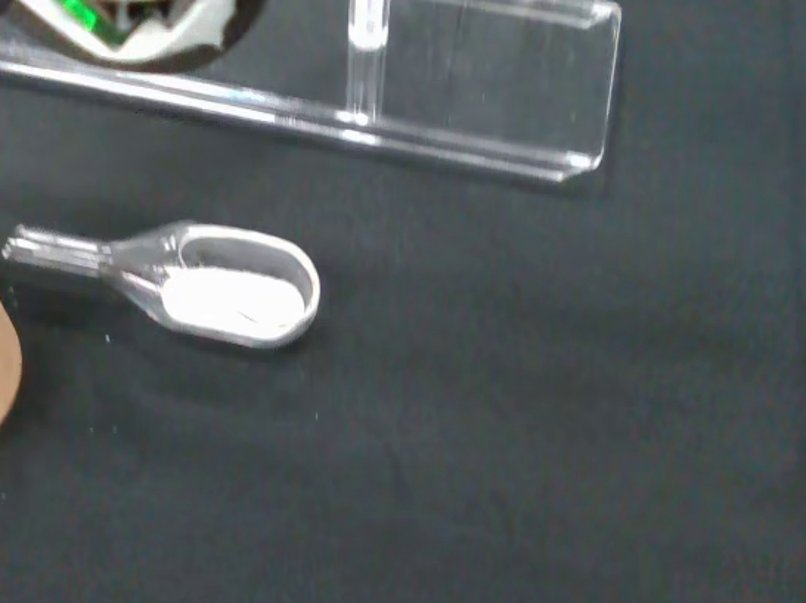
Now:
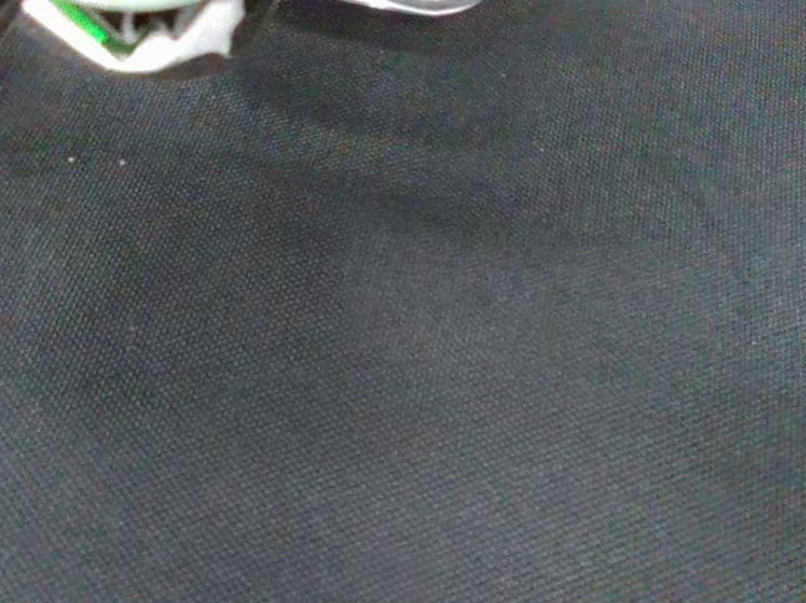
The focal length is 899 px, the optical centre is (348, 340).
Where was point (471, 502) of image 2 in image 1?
[259, 595]
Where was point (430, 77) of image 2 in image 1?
[264, 376]
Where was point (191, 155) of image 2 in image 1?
[144, 425]
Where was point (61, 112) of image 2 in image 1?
[82, 404]
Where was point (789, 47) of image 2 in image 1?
[449, 352]
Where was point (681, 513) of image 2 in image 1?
[351, 598]
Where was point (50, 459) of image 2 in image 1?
[78, 579]
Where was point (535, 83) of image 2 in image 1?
[316, 378]
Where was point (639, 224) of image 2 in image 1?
[356, 455]
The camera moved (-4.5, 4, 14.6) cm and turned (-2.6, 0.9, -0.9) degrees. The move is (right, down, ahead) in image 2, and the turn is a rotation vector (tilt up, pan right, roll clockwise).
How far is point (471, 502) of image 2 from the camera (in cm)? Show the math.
In image 1: (259, 595)
Lens distortion: small
With the camera's turn undone = (259, 595) rotated by (2.6, -0.9, 0.9) degrees = (242, 550)
Disparity in x = 242 - 471 = -229 px
Pixels from centre = 242 - 348 = -106 px
Depth = (focal length * move right - pixels from centre * move ahead) / disparity = (899 * (-4.5) - (-106) * 14.6) / (-229) = (-4045.5 - (-1547.6)) / (-229) = -2497.9 / (-229) = 10.9 cm
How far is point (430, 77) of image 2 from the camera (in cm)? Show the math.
In image 1: (264, 376)
Lens distortion: small
With the camera's turn undone = (264, 376) rotated by (2.6, -0.9, 0.9) degrees = (250, 334)
Disparity in y = 334 - 77 = 257 px
Pixels from centre = 334 - 340 = -6 px
Depth = (focal length * move down - pixels from centre * move ahead) / disparity = (899 * 4 - (-6) * 14.6) / 257 = (3596 - (-87.6)) / 257 = 3683.6 / 257 = 14.3 cm
